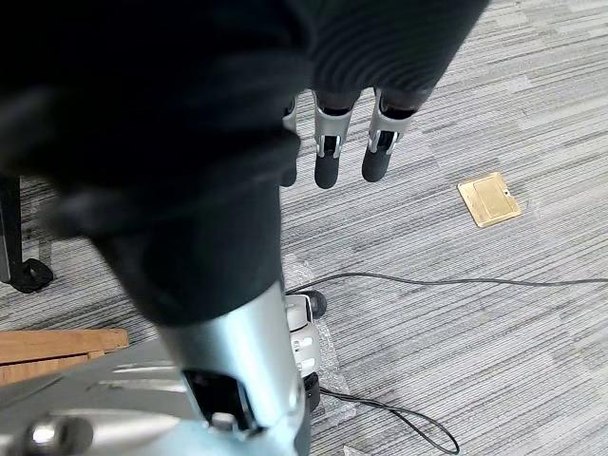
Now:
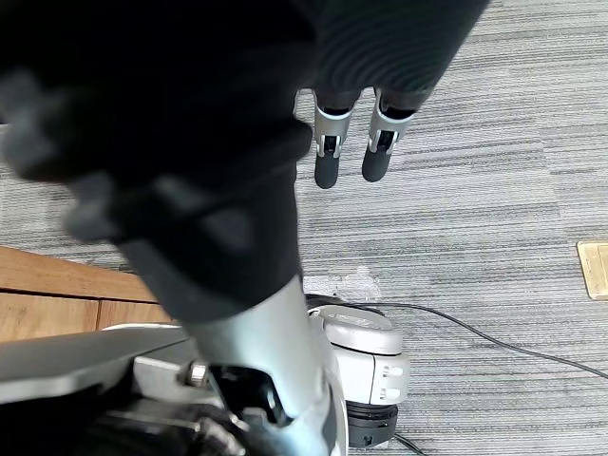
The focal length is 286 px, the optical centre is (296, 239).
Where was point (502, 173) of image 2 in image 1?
hidden
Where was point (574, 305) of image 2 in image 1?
[468, 236]
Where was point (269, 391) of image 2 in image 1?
moved
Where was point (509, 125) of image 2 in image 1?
hidden
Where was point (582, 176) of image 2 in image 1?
[447, 130]
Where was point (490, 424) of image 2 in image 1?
[434, 358]
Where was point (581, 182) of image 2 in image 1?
[448, 135]
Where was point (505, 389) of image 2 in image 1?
[437, 323]
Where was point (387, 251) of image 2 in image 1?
[308, 234]
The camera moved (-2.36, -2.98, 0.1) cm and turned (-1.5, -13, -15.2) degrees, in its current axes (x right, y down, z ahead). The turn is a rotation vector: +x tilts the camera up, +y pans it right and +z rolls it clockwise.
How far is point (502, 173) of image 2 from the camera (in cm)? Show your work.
Match in image 1: hidden, so can't triangulate
Depth by eye ≈ 67.1 cm
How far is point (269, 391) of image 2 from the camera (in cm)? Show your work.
Match in image 1: it moved, so can't triangulate
Depth by eye ≈ 11.0 cm
